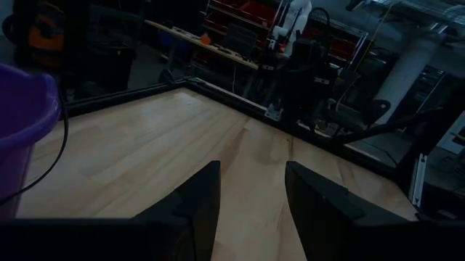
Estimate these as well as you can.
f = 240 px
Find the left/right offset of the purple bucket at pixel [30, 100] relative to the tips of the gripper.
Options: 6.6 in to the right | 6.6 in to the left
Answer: 6.6 in to the left
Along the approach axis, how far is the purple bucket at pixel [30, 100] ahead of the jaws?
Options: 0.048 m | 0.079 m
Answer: 0.079 m
